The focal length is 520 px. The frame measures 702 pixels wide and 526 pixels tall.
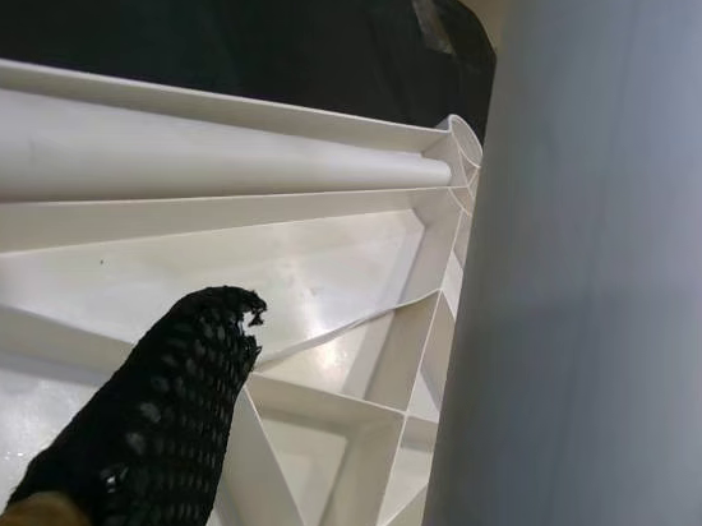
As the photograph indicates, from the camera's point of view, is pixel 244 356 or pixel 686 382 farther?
pixel 244 356

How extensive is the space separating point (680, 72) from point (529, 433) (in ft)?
0.147

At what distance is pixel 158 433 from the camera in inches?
2.58

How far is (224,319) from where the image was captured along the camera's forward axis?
80 millimetres

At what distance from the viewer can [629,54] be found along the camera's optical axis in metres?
0.060

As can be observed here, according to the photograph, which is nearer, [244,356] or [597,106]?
[597,106]

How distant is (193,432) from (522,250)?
0.170 ft

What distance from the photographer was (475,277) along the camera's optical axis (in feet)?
0.213

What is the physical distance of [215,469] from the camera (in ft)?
0.276

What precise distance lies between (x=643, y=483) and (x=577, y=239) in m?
0.030

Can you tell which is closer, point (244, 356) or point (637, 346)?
point (637, 346)

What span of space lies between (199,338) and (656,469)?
6.0 cm

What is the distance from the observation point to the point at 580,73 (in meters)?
0.061

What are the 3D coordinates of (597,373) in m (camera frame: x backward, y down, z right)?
(-0.055, 0.012, 0.027)

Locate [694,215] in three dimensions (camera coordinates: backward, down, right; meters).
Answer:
(-0.058, -0.005, 0.039)

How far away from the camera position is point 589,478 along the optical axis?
59mm

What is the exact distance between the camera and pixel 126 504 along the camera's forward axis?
0.062 meters

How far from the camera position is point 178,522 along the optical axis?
0.227 ft

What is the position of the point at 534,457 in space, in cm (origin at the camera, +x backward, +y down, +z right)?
(-6.0, 2.3, 2.2)
